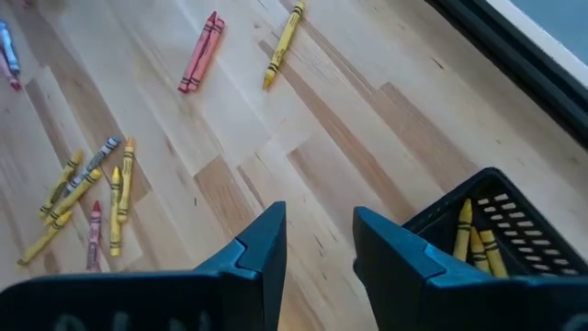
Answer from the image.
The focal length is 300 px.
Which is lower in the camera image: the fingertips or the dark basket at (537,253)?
The dark basket at (537,253).
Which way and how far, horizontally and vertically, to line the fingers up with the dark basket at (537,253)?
Right 149 mm / down 69 mm.
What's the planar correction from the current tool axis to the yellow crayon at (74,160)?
Left 268 mm / down 58 mm.
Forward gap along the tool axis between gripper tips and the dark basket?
69 mm.
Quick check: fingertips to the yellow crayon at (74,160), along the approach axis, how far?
223 mm.
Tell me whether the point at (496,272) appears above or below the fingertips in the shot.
Below.
